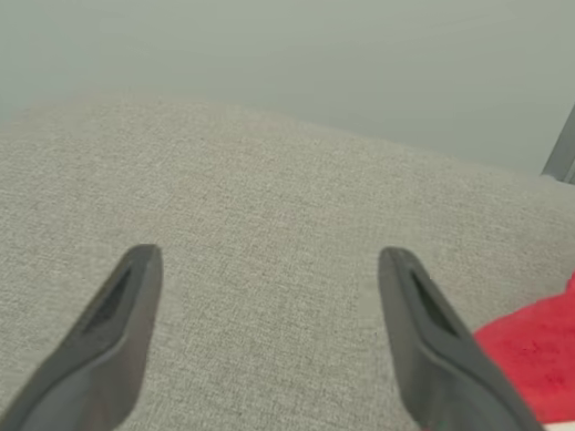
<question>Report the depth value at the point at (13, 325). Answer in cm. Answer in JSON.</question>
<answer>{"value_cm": 22.5}</answer>
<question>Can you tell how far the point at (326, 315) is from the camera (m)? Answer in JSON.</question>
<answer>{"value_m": 0.254}</answer>
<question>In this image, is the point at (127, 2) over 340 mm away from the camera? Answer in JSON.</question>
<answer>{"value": true}</answer>
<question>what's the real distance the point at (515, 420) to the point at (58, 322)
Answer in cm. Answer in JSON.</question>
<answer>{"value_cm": 20.7}</answer>
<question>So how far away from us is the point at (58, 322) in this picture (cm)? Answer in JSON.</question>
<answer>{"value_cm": 22.9}</answer>
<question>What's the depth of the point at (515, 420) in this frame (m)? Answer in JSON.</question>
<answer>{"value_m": 0.070}</answer>
